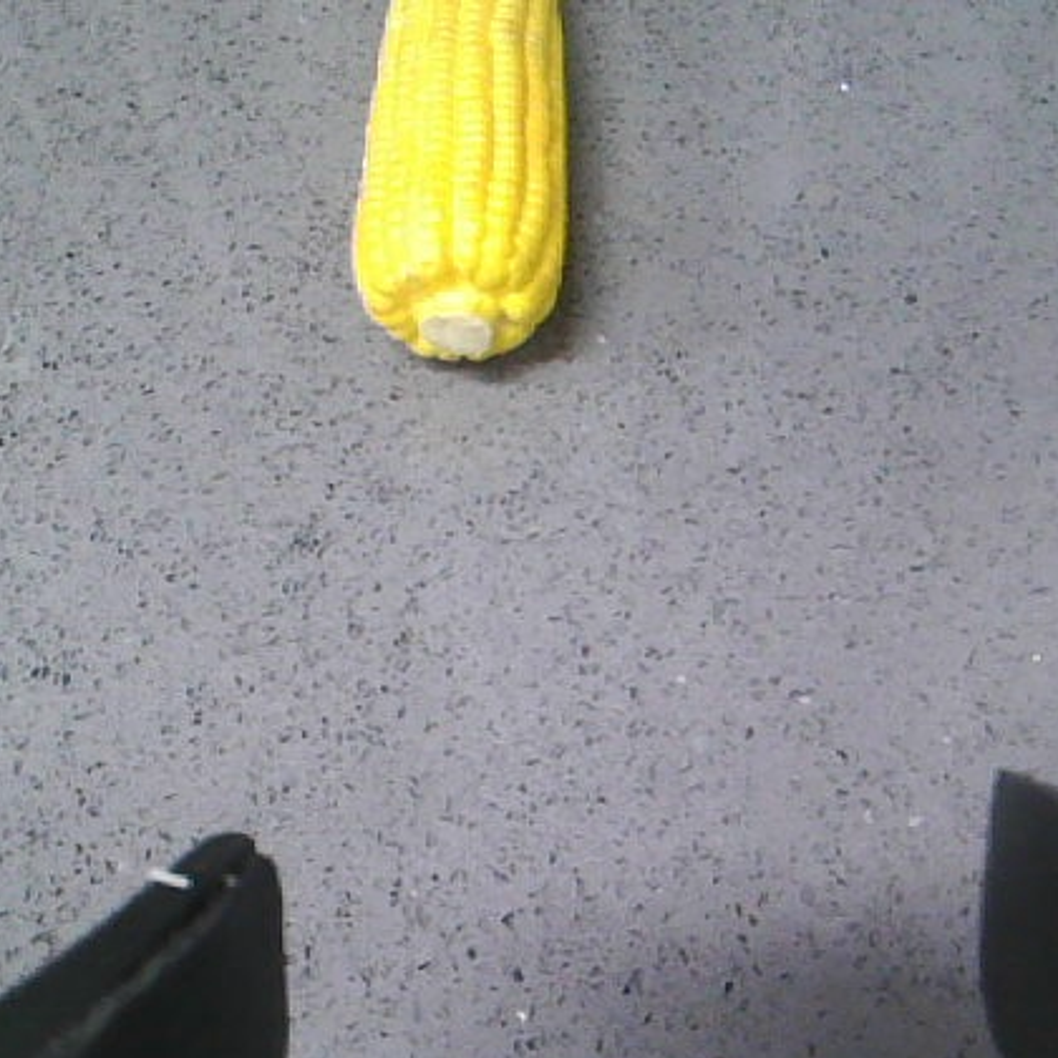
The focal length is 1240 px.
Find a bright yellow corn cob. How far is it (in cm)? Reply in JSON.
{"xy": [464, 170], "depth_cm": 29.5}
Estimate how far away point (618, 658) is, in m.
0.282
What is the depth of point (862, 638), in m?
0.285
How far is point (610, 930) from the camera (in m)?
0.253
